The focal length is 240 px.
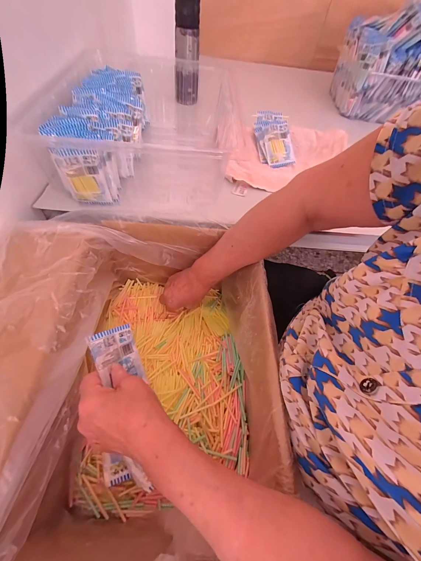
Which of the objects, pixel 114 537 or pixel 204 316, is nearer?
pixel 114 537

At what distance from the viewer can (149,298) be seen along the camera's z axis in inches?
20.17

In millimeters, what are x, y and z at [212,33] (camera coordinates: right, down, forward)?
(9, -1066, 1054)

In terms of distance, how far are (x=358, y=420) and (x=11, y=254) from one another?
1.374ft

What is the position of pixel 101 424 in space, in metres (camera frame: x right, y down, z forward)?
(-0.105, 0.138, 0.234)

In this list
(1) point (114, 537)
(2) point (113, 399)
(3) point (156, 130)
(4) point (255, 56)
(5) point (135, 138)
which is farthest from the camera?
(4) point (255, 56)

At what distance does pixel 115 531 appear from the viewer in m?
0.29

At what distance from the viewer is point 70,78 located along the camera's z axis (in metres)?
0.48

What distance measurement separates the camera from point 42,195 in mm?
419

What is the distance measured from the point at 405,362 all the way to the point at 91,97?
0.64m

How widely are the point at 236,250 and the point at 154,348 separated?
0.803 feet

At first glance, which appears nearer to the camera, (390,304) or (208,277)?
(390,304)

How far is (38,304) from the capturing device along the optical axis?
10.56 inches

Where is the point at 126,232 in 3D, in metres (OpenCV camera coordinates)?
(-0.137, -0.078, 0.400)

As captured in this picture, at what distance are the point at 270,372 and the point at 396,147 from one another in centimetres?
25.1

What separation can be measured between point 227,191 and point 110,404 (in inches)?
16.86

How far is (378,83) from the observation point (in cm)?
71.4

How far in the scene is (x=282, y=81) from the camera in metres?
1.24

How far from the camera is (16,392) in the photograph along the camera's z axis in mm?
218

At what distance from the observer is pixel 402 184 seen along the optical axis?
0.20 meters

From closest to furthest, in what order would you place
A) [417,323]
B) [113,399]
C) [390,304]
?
[417,323] < [390,304] < [113,399]

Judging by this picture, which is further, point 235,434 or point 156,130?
point 156,130

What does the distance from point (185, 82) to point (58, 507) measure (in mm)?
930
